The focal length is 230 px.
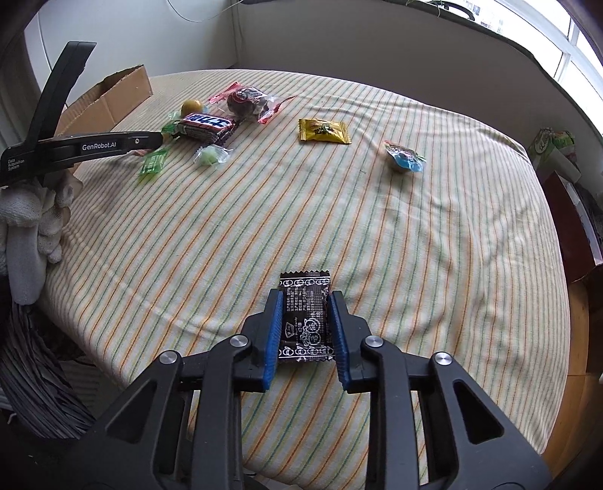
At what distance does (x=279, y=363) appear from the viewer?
0.108 metres

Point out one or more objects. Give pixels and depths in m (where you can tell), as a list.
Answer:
- blue jelly cup (405, 156): 0.166 m
- yellow candy (324, 131): 0.194 m
- black printed candy packet (306, 320): 0.110 m
- clear-wrapped green sweet (211, 155)
- green box (554, 145)

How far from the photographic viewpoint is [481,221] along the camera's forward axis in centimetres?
15.6

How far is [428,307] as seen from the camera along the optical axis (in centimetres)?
12.1

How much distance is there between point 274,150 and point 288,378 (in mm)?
173

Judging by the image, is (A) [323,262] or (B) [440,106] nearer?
(A) [323,262]

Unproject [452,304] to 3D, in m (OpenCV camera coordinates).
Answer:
(0.095, 0.042, 0.121)

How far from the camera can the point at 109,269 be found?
0.128 meters

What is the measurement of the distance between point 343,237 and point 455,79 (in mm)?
693

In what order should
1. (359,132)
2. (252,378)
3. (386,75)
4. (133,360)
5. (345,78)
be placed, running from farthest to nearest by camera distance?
(345,78)
(386,75)
(359,132)
(133,360)
(252,378)

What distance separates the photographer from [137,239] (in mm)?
142

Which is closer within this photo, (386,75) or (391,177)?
(391,177)

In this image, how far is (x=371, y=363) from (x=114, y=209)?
0.222 meters

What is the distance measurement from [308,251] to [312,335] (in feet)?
0.172

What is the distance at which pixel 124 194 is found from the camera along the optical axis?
164 mm

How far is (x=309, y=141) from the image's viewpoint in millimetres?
199

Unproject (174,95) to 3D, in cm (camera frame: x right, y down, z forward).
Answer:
(-19.7, -22.0, 26.8)

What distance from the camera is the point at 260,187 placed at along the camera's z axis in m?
0.168
